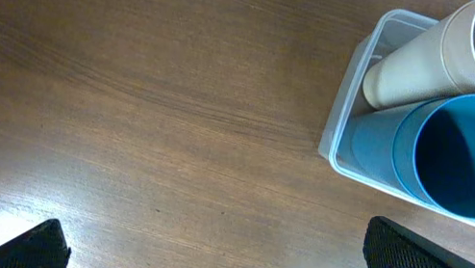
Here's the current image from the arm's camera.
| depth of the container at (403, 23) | 327 mm. |
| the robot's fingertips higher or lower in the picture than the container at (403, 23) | Lower. |
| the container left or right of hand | Right. |
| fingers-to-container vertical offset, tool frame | Up: 23 mm. |
